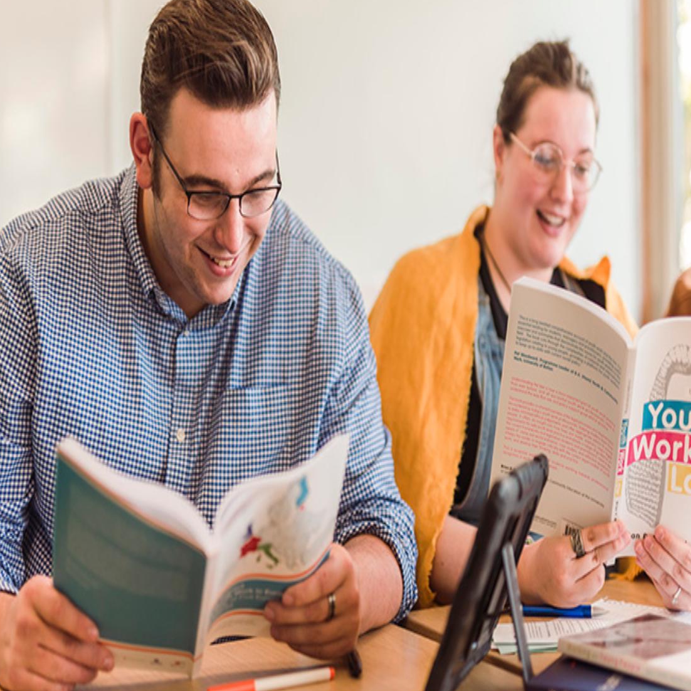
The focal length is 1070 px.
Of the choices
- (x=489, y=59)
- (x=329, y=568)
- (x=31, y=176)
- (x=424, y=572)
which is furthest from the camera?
(x=489, y=59)

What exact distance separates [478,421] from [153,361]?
0.71 metres

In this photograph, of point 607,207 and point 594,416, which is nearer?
point 594,416

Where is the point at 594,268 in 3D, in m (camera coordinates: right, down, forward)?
(0.53, -0.16, 2.29)

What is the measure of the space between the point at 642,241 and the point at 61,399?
328cm

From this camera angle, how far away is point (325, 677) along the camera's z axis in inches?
48.8

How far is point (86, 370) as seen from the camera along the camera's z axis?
1.51 m

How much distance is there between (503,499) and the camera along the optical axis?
108cm

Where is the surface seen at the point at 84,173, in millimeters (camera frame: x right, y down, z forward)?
(-775, -511, 3176)

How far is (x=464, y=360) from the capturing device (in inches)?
79.6

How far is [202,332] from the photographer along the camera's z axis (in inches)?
63.2

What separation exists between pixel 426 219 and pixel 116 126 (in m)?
1.16

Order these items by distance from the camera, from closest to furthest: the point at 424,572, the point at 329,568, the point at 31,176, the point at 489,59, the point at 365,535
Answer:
the point at 329,568 → the point at 365,535 → the point at 424,572 → the point at 31,176 → the point at 489,59

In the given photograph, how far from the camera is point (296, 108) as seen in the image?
11.6ft

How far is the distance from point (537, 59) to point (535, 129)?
0.15 meters

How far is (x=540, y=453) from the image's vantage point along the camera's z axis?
139cm

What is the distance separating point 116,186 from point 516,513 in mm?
893

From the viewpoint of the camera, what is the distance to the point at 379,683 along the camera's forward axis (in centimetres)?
124

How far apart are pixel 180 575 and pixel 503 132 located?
1.41 meters

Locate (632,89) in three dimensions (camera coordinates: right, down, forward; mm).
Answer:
(1143, -1018, 4270)

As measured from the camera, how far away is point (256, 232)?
154cm

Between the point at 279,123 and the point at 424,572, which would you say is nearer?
the point at 424,572

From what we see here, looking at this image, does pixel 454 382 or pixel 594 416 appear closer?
pixel 594 416
